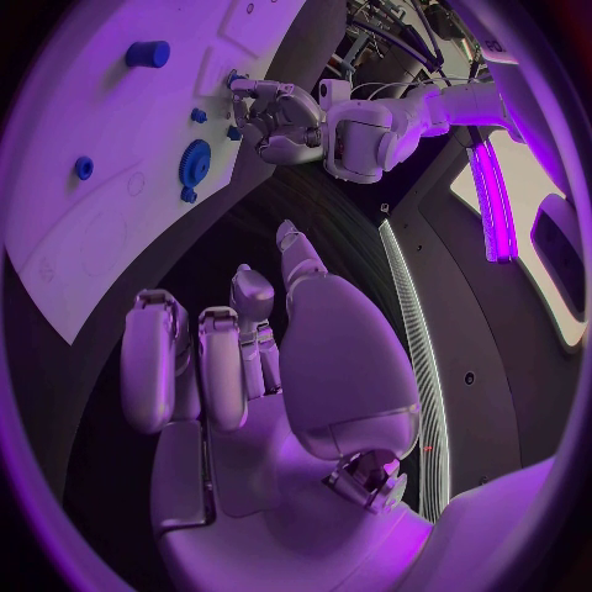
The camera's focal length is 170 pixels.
Can you tell how far the spot at [312, 196] is from the camera?
=> The camera is separated from the spot at [312, 196] by 1.57 metres.
Where along the depth axis is the spot at [376, 197], counting from the camera?
=> The spot at [376, 197] has a depth from the camera of 2.44 metres.
What's the depth to the spot at [408, 304]?
=> The image puts the spot at [408, 304] at a depth of 1.53 metres.
Let me know the depth of the spot at [426, 354].
=> The range from the camera to the spot at [426, 354] is 1.14 metres.
Along the viewing direction, how far away is the spot at [355, 236]?
=> The z-distance from the camera to the spot at [355, 236] is 1.77 metres.
is the spot at [384, 186] closer than 6 metres to the camera
(Y/N)
=> Y
how far is the spot at [355, 236] from the spot at [434, 299] in real life
=> distance from the spot at [434, 299] to the spot at [355, 236] is roughly 1.01 metres
If I'm looking through this camera, how far away is the spot at [434, 299]?
=> The spot at [434, 299] has a depth from the camera of 1.26 metres.
